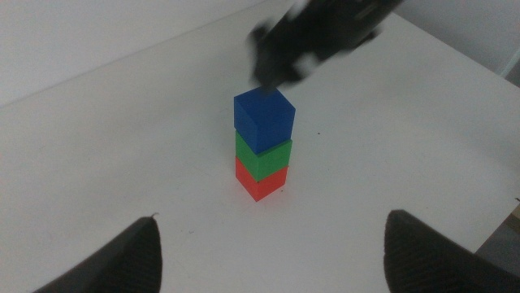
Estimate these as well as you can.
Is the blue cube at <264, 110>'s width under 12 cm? Yep.
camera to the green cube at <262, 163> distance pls Close to 43.8 cm.
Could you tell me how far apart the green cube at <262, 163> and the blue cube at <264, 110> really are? My estimate is 7.0 cm.
